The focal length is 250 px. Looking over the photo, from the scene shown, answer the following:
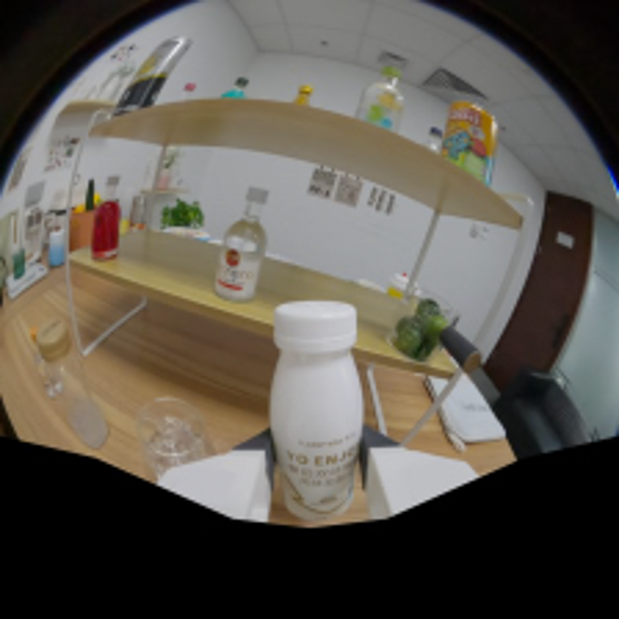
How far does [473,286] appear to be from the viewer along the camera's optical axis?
2.051 metres

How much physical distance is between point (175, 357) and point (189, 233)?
413 mm

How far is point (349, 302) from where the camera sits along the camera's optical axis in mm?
291

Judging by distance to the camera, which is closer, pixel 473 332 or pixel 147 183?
pixel 147 183

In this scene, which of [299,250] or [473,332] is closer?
[299,250]

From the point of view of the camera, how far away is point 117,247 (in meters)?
0.209

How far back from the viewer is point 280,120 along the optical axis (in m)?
0.139

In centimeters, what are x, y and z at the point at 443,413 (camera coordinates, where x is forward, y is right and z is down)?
(36.3, 24.4, 18.6)

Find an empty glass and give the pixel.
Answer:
[172,435]

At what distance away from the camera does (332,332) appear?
0.091 meters

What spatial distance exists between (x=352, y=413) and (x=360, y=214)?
198.4cm

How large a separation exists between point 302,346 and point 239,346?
343 mm

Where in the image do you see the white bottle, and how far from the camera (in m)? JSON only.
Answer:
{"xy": [313, 410], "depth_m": 0.093}

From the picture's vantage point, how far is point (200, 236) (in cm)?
59.0

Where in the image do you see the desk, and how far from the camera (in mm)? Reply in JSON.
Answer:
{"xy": [167, 363], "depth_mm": 311}

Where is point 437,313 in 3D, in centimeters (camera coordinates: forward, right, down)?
(18.7, 11.0, 0.2)

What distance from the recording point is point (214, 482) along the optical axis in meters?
0.064

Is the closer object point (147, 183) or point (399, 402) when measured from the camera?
point (399, 402)

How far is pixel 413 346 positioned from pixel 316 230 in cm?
186.2

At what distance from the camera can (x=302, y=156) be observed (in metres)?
0.271
